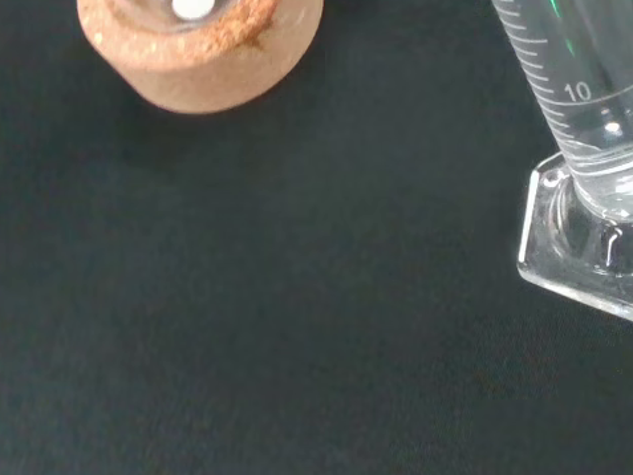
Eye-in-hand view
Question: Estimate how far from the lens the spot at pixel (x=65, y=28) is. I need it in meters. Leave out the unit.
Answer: 0.312

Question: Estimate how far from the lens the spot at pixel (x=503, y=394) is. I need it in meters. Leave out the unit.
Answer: 0.218

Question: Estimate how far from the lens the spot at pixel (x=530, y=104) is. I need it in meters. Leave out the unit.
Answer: 0.245

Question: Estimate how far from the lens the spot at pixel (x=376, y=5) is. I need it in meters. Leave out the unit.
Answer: 0.274

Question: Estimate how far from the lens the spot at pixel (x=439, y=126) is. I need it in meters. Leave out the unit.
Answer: 0.251

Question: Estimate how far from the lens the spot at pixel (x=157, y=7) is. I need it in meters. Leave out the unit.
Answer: 0.249

